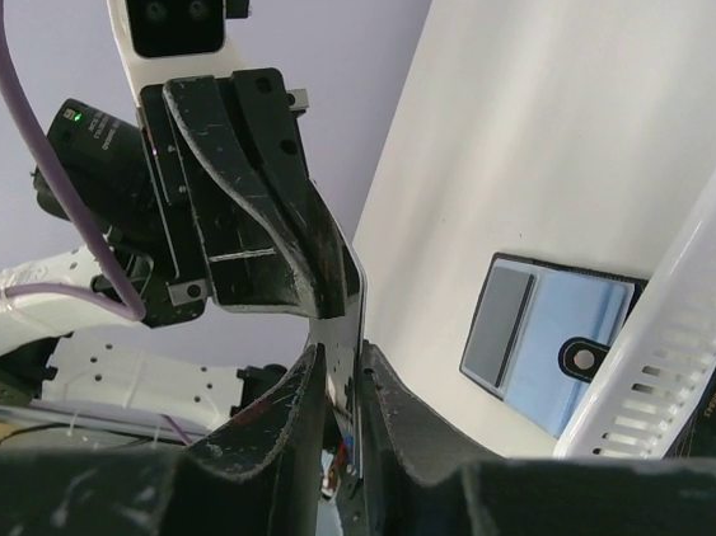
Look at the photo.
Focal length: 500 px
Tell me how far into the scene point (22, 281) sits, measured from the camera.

about 0.385 m

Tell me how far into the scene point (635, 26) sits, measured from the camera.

about 0.332 m

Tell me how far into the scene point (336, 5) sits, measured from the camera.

about 0.777 m

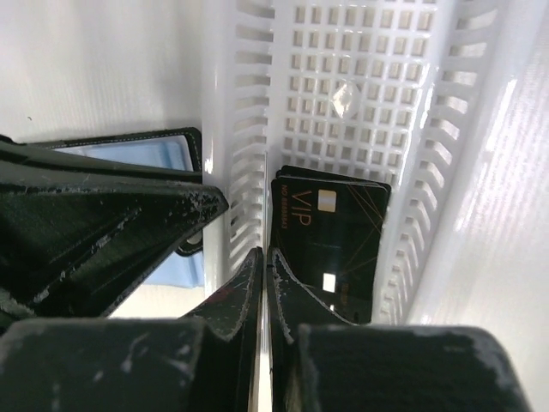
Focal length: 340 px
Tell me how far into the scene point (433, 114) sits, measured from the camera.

about 0.144 m

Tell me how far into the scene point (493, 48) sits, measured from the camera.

about 0.129 m

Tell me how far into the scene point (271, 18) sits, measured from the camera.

about 0.152 m

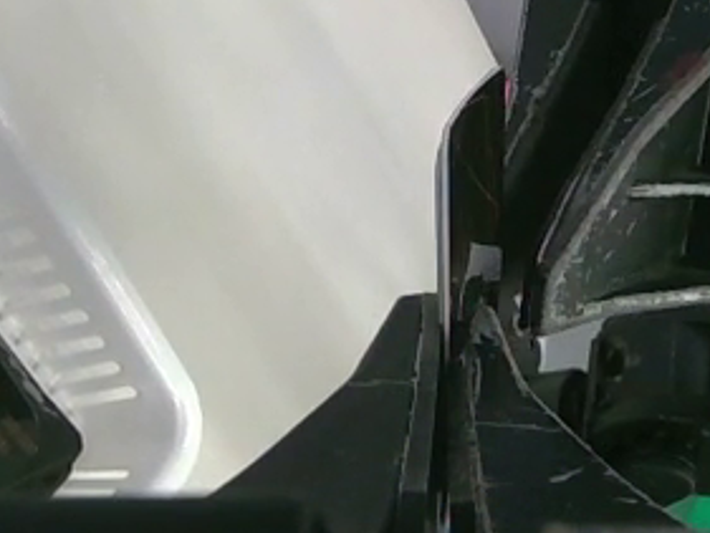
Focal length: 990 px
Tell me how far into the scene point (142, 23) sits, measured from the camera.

about 0.375 m

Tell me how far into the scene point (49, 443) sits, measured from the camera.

about 0.301 m

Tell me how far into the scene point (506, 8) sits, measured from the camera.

about 0.676 m

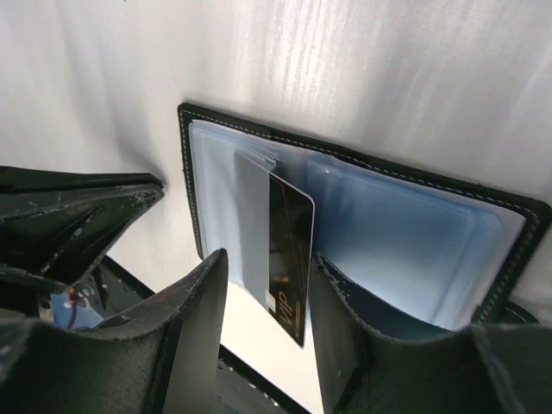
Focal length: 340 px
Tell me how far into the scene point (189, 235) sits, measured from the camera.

about 0.225 m

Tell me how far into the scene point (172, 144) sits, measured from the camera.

about 0.189 m

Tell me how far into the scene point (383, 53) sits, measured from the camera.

about 0.106 m

